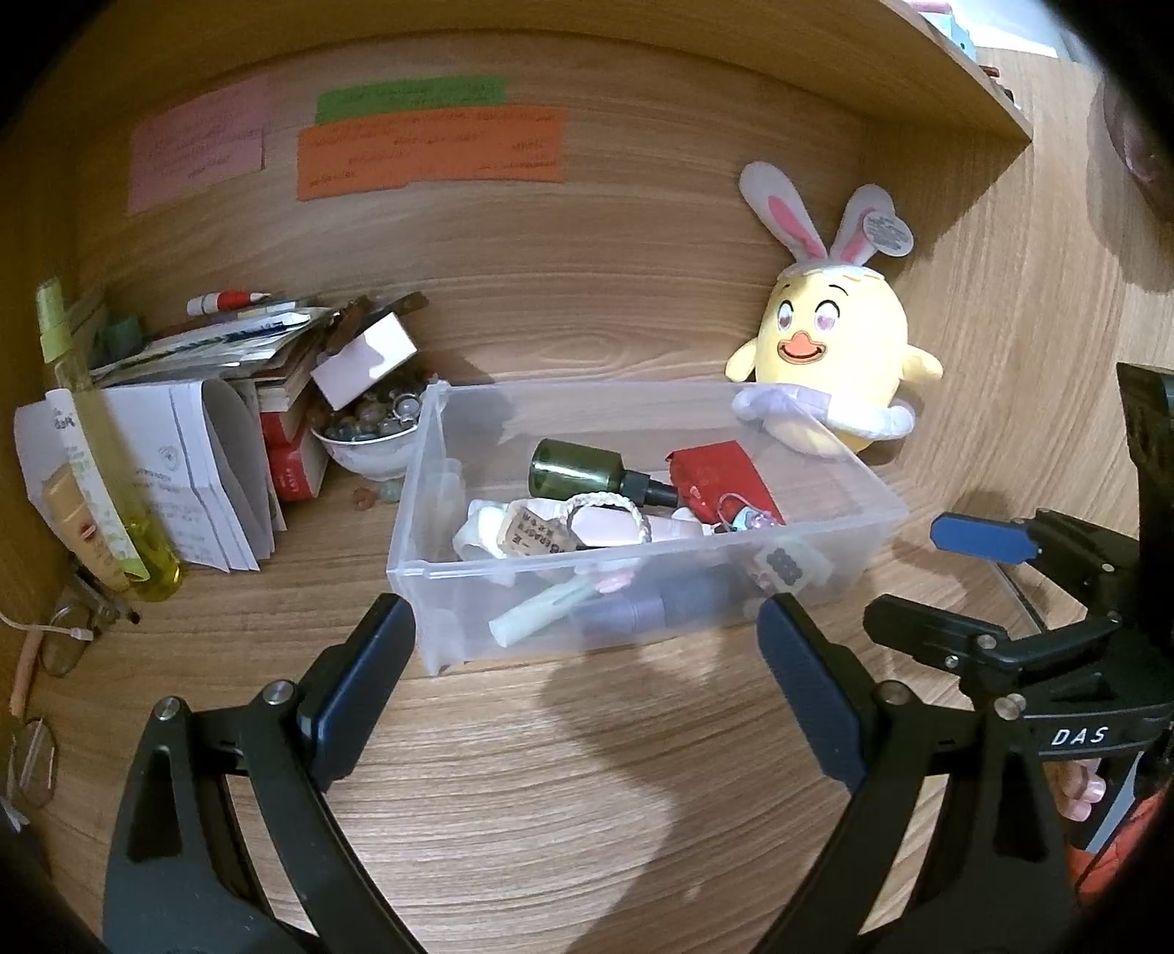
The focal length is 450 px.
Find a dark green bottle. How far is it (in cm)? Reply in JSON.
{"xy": [564, 468], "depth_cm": 27.9}
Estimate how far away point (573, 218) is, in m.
0.326
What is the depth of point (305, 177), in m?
0.237
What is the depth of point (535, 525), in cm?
22.5
